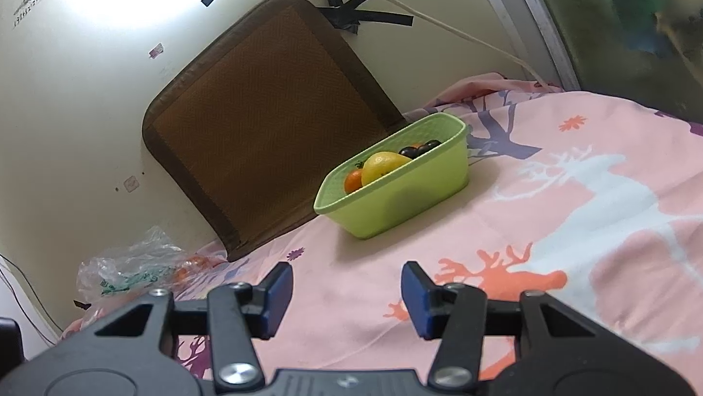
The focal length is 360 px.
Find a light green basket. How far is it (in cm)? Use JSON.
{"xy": [430, 178], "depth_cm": 33.4}
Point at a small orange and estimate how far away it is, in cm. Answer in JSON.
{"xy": [354, 176], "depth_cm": 40.9}
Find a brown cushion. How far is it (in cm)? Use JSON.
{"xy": [276, 103], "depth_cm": 58.1}
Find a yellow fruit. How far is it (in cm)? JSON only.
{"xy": [382, 163], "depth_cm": 35.2}
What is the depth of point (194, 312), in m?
0.09
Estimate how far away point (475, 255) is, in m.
0.24
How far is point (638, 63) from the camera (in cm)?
36.0
